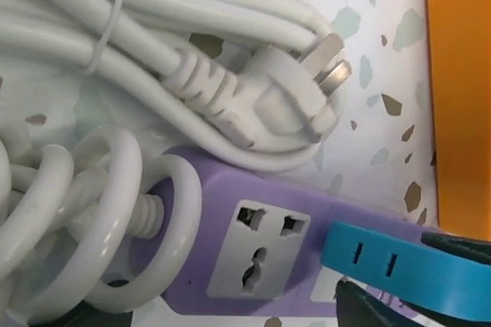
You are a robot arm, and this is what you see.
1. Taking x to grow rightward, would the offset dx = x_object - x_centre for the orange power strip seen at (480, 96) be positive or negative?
positive
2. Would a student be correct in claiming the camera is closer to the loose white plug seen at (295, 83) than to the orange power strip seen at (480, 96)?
yes
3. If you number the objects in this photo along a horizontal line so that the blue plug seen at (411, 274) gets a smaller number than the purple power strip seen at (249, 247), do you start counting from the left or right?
right
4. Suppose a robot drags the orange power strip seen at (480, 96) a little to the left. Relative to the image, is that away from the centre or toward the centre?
toward the centre
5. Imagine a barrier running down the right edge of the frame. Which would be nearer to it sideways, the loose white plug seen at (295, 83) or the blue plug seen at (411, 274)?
the blue plug
